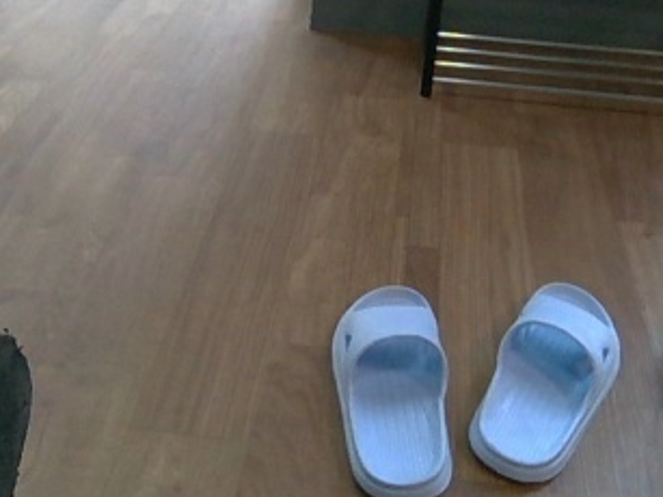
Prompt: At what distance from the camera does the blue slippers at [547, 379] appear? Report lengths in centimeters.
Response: From where the picture was taken, the blue slippers at [547, 379] is about 79.1 cm away.

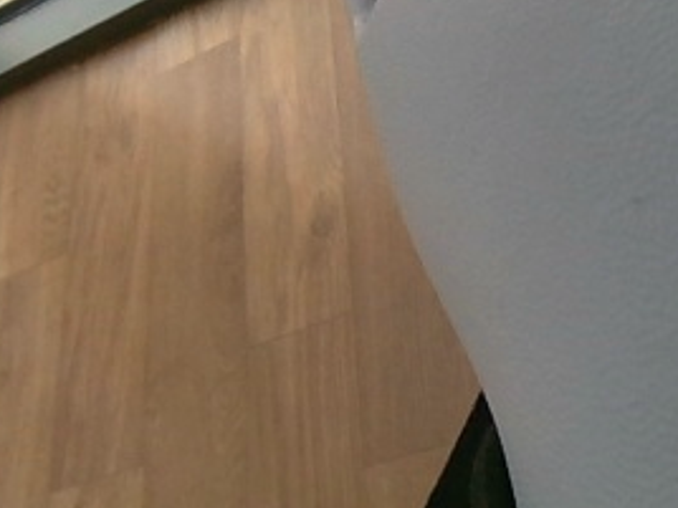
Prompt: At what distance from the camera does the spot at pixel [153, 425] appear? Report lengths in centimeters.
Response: From where the picture was taken, the spot at pixel [153, 425] is about 86.7 cm away.

